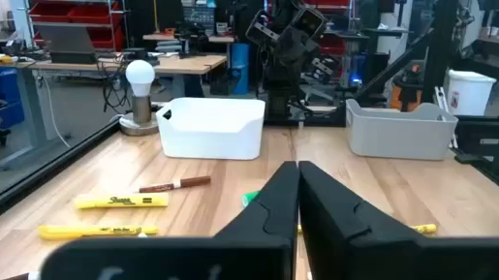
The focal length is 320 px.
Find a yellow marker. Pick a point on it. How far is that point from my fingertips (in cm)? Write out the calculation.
Where the fingertips would meet: at (300, 178), depth ≈ 11.0 cm
Yellow marker: at (134, 201), depth ≈ 42.9 cm
Ahead = object depth - fingertip depth = 42.9 - 11.0 = 31.9 cm
Right of the fingertips ≈ -19.8 cm
Down from the fingertips ≈ 8.8 cm
Total distance = sqrt(ahead^2 + right^2 + down^2) = sqrt(31.9^2 + (-19.8)^2 + 8.8^2) = 38.6 cm
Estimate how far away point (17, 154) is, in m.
2.35
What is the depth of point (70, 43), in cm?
200.9
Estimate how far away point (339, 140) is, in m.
0.70
